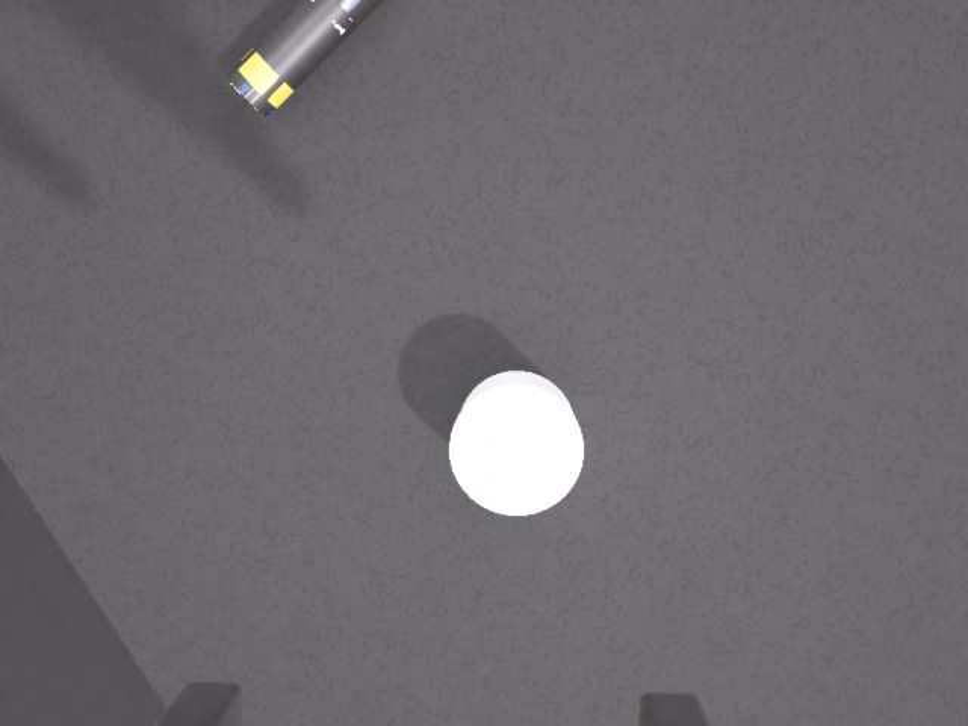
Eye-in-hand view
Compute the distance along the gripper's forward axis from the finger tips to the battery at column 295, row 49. 14.2 centimeters
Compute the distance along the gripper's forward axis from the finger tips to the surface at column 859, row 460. 15.4 centimeters
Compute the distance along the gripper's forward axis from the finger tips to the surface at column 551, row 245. 15.7 centimeters
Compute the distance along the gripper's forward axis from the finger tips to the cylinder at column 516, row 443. 12.3 centimeters
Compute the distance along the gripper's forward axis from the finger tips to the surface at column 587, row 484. 15.7 centimeters
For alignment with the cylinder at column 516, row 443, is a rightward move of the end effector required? yes
